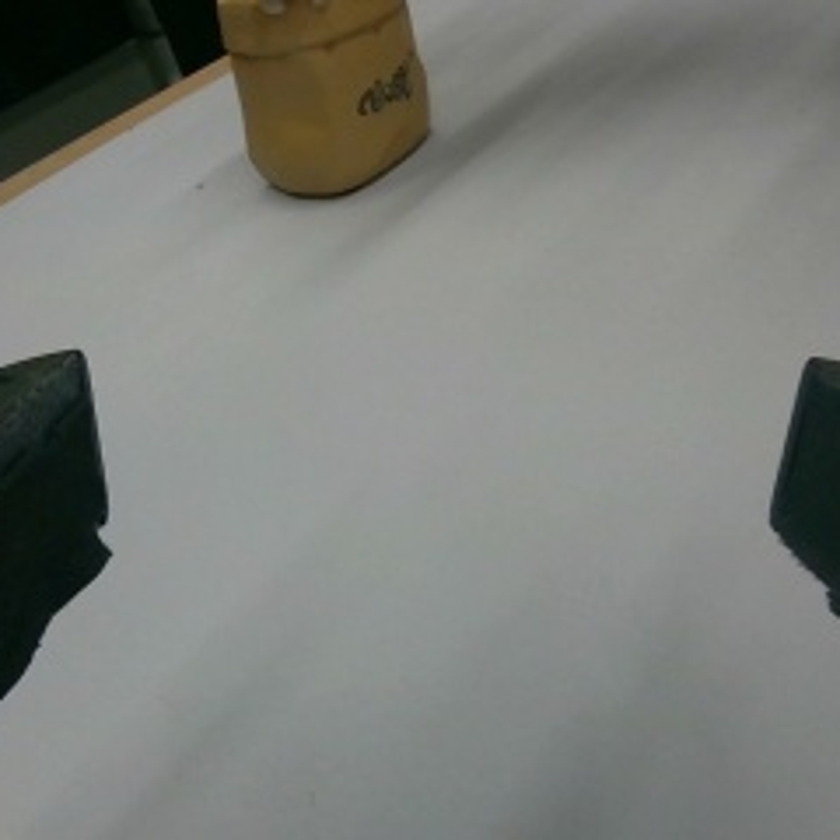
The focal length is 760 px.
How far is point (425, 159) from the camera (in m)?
0.33
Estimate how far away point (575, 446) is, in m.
0.19
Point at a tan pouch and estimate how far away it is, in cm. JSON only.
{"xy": [330, 92], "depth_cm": 29.5}
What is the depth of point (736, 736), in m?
0.13
